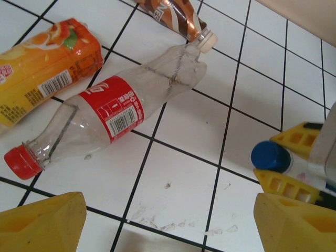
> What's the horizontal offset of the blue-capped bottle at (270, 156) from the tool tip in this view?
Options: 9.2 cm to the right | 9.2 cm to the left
9.2 cm to the right
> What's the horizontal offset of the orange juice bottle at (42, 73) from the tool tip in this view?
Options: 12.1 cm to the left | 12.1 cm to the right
12.1 cm to the left
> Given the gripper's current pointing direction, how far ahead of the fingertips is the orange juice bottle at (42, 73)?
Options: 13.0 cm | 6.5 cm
13.0 cm
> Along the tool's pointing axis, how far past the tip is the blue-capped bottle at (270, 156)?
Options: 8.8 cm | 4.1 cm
8.8 cm
